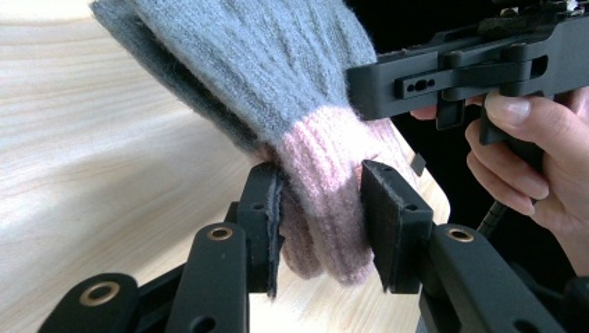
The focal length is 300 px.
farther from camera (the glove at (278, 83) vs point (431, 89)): Point (431, 89).
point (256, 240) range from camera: 0.074 meters.
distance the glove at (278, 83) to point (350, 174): 0.037 meters.
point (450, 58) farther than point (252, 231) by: 0.052 meters.
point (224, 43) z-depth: 0.089 meters.
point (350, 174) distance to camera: 0.097 meters.
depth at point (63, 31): 0.201 meters.
